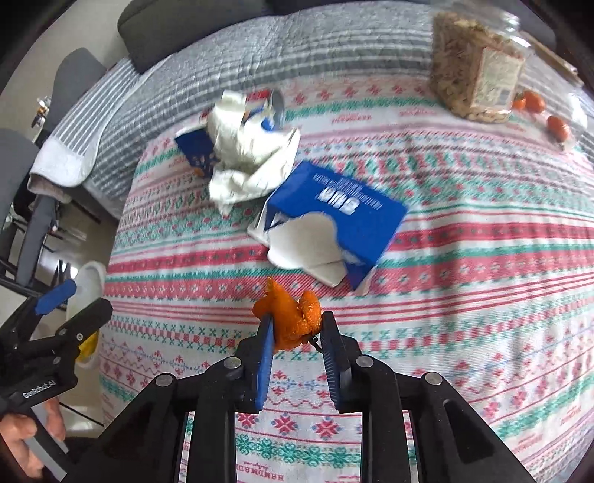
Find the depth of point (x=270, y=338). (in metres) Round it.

0.10 m

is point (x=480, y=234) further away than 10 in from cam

No

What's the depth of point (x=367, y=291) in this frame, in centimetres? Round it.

14 cm

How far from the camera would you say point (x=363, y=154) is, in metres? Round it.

0.18 m

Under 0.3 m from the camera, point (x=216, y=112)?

Yes

